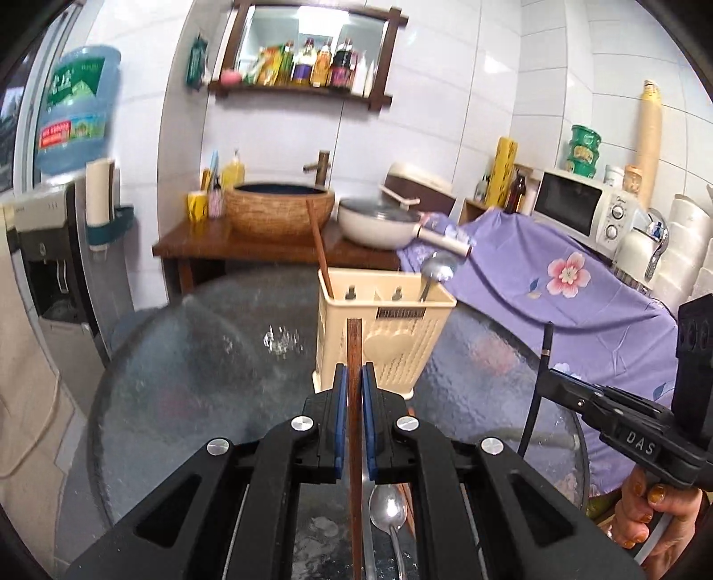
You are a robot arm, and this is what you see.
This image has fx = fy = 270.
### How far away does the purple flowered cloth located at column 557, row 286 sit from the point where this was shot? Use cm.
70 centimeters

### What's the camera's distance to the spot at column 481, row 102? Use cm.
101 centimeters

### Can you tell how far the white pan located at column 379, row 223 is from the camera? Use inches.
31 inches

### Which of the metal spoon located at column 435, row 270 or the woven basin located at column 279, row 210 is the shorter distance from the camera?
The metal spoon

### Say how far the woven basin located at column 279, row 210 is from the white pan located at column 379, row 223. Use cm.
30 centimeters

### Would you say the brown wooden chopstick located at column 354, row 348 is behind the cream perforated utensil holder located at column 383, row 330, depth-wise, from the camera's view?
Nope

